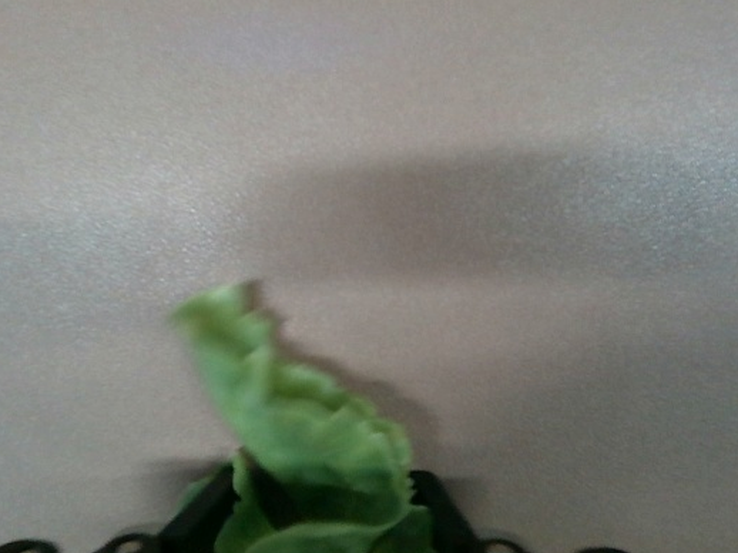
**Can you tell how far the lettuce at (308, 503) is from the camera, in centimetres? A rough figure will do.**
roughly 14 cm

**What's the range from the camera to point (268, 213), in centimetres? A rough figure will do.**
roughly 14 cm

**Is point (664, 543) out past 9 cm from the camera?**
yes

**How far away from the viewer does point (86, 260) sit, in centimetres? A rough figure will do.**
roughly 14 cm

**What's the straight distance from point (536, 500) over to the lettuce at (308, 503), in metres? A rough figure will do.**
roughly 0.06 m

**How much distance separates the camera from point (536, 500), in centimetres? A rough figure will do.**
roughly 15 cm

